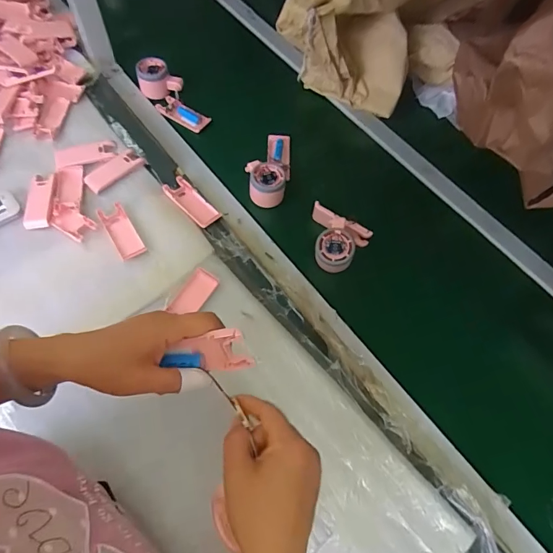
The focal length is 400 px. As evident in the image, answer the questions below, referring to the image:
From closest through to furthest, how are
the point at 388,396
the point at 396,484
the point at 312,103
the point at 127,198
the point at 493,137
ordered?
the point at 396,484
the point at 388,396
the point at 127,198
the point at 493,137
the point at 312,103

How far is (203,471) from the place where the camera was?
0.492 m

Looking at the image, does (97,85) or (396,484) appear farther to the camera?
(97,85)

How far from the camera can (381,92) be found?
0.761 metres

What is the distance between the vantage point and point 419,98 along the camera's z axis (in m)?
0.820

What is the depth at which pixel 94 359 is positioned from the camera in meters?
0.328

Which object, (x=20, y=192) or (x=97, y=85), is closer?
(x=20, y=192)

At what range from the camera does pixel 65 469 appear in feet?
0.951

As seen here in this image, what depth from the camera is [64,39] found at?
0.785 m

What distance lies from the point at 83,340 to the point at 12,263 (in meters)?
0.365

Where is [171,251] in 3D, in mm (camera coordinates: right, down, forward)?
(-157, -38, 603)

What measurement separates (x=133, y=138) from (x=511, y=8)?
0.711 m

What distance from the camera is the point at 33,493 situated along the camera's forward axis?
25.7 centimetres

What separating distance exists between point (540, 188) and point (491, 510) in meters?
0.498

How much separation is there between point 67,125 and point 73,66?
0.533ft

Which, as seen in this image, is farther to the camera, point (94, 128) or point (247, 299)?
point (94, 128)

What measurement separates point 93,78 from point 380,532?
89.7 cm

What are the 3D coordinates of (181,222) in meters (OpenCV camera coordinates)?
(-0.148, -0.084, 0.627)

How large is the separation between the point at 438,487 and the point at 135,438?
37.5 centimetres

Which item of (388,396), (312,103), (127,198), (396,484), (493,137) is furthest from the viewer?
(312,103)

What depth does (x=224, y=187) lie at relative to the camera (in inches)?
27.98

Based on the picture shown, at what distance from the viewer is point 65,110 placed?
73.7cm

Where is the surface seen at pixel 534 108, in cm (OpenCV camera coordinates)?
(39.7, -25.8, 61.8)
